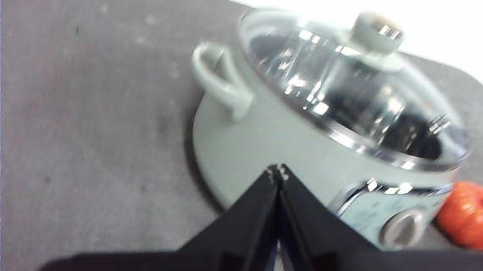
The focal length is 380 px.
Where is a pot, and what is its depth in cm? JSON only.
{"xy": [368, 149], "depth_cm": 26.7}
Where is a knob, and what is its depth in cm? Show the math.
Pixel: (402, 230)
Endpoints: (380, 236), (423, 222)
Apparent size = √((423 − 380)² + (236 − 222)²) = 45 px
Real size ≈ 3.4 cm
Distance = focal length × real size ÷ apparent size = 380 × 3.4 ÷ 45 = 28.7 cm
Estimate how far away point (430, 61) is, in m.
1.110
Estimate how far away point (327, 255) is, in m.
0.063
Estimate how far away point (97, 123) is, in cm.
37.4
